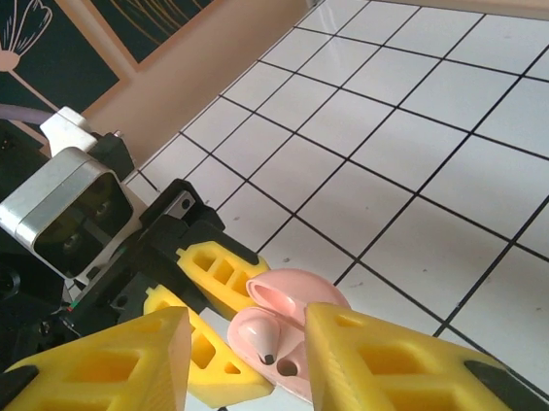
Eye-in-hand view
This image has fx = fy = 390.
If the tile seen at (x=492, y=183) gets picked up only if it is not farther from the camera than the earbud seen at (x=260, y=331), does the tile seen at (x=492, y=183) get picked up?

no

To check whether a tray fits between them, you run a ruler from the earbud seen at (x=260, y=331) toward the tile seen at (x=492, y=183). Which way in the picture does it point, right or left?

right

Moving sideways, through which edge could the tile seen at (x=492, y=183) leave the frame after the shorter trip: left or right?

right

